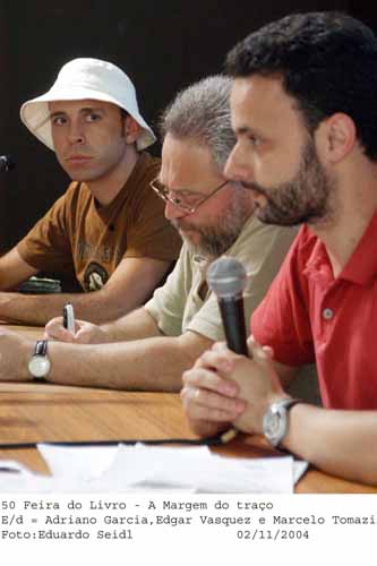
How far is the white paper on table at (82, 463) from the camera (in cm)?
205.2
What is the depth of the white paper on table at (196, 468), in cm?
197.7
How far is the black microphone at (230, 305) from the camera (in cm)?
204.1
